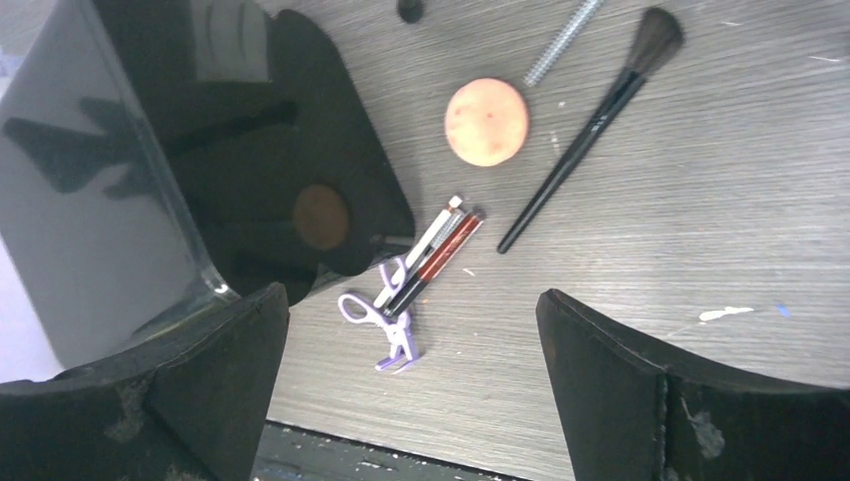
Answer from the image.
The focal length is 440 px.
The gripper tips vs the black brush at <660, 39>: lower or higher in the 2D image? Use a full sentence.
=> In the 2D image, the gripper tips appear lower than the black brush at <660, 39>.
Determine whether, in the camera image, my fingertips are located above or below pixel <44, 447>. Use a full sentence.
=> The fingertips appear above pixel <44, 447> in the camera image.
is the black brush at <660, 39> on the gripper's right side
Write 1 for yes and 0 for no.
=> 1
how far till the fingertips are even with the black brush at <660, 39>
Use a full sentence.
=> Measured along the approach axis, the fingertips are short of the black brush at <660, 39> by 163 mm.
